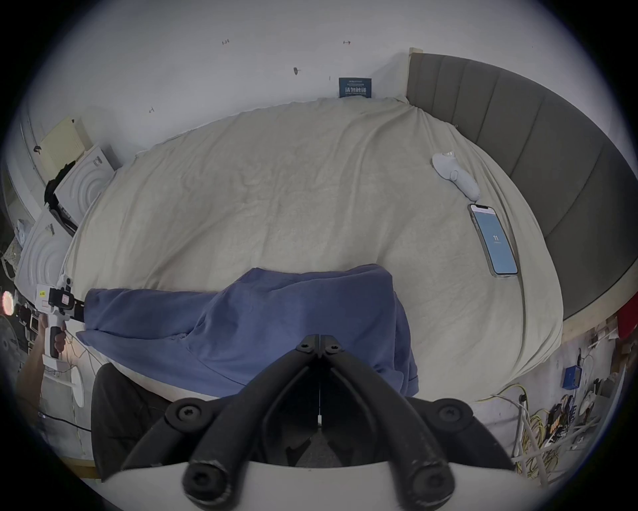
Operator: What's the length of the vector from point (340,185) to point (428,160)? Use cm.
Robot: About 22.9 centimetres.
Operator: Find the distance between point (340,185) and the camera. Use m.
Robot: Estimated at 0.317 metres.
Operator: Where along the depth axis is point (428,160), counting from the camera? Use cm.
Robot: Its depth is about 34.5 centimetres.
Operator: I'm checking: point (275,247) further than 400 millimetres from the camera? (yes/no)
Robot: no
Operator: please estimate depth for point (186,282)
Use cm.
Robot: Point (186,282) sits about 24.3 centimetres away.
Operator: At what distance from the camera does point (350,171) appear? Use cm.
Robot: Depth: 33.4 centimetres.
